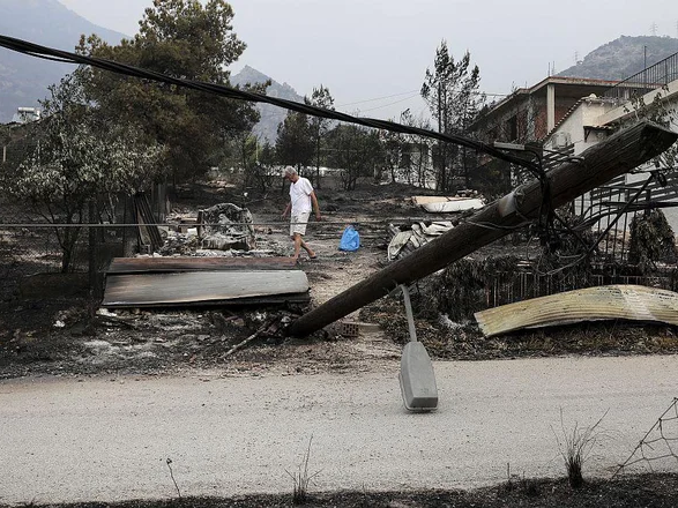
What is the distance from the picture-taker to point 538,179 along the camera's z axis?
4177 millimetres

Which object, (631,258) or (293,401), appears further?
(631,258)

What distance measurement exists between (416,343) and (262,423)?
1394 mm

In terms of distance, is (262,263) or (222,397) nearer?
(222,397)

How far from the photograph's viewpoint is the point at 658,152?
3.72 metres

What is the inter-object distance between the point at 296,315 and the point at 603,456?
15.8 feet

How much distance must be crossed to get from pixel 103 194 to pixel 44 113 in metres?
6.46

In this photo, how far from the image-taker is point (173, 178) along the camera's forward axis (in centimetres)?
2473

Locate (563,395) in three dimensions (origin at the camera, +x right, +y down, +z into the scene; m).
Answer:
(2.05, 1.29, 6.30)

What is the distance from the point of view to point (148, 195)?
14434 millimetres

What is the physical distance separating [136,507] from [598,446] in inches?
125

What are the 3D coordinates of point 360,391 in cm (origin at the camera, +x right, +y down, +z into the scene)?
(21, 131, 653)

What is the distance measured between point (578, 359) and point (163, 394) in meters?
4.52

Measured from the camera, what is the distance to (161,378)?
7061mm

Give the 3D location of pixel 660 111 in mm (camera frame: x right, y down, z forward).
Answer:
(7745, -3441, 16616)

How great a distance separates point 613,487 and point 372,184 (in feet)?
83.4

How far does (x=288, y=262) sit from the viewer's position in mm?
10906

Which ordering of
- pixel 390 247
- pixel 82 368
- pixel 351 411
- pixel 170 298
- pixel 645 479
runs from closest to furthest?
pixel 645 479 < pixel 351 411 < pixel 82 368 < pixel 170 298 < pixel 390 247

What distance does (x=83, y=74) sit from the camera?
61.1ft

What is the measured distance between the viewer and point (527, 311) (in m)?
8.65

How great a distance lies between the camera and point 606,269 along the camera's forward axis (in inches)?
368

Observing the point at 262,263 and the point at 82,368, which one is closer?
the point at 82,368

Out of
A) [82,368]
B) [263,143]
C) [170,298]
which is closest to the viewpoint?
[82,368]
